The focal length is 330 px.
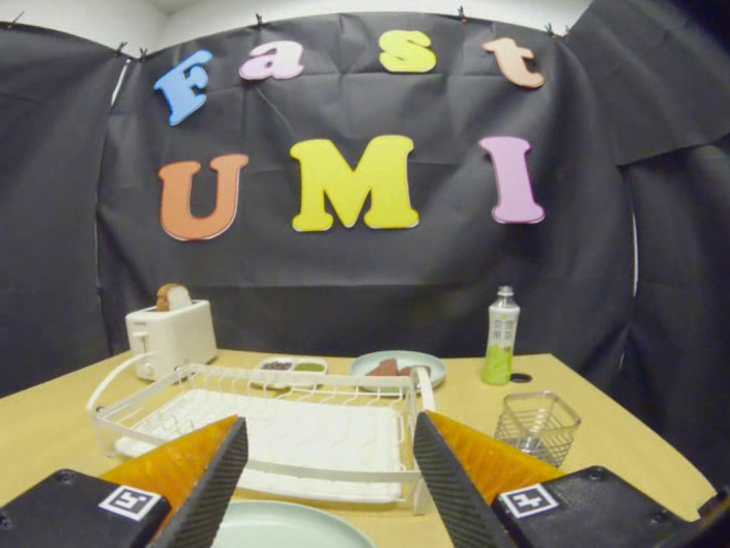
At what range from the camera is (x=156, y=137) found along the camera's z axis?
0.895 meters

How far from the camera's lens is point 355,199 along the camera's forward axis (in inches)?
35.68

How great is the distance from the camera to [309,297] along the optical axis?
906 millimetres

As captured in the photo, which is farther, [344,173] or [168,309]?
[344,173]

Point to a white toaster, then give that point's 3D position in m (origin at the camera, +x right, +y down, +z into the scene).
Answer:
(170,334), at (-0.376, 0.131, 0.559)

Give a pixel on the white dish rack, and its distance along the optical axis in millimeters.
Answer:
(271, 422), 440 millimeters

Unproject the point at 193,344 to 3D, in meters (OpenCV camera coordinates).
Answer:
(-0.370, 0.173, 0.640)

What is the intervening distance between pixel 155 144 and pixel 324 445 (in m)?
1.141

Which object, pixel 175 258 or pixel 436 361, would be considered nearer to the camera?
pixel 436 361

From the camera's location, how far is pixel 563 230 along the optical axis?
0.872 m

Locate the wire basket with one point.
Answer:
[537, 424]

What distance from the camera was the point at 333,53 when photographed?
0.892 meters

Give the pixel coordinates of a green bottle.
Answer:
(501, 339)

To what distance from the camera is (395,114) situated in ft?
2.946

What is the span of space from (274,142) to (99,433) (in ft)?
3.068

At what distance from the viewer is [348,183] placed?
90.5 centimetres

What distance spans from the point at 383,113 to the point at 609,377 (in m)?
1.221

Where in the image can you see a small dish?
[290,366]

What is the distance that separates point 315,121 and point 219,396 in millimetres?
877

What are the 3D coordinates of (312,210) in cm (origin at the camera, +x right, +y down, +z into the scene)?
(-14.5, -20.4, 91.2)

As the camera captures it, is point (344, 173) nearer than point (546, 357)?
No

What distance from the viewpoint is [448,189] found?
2.941 feet
